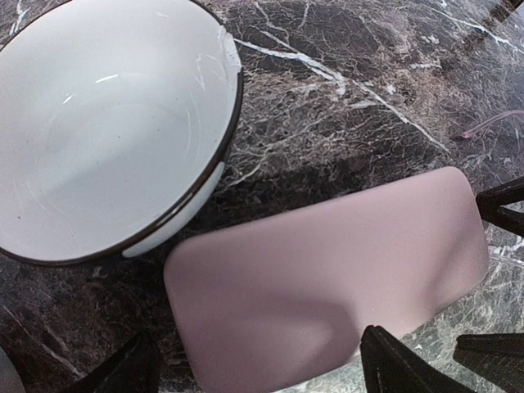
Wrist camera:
Along where the gripper points, the separation between its tips and the pink case at (275,296) is 1.3 cm.
The lateral shift required before the jaws line up with the pink case at (275,296) is 0.5 cm to the right.
